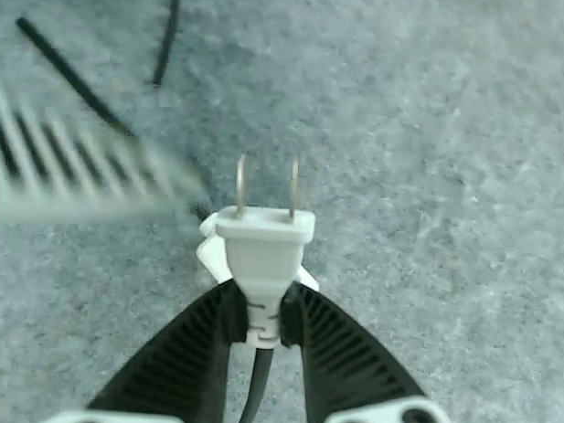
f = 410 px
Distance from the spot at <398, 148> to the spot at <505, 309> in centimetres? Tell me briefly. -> Around 9.5 cm, point to point.
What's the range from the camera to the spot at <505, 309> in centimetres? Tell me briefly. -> 19.9 cm from the camera.
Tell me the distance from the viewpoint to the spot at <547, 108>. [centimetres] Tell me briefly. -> About 21.6 cm.
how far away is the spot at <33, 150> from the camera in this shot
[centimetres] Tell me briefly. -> Depth: 19.0 cm.
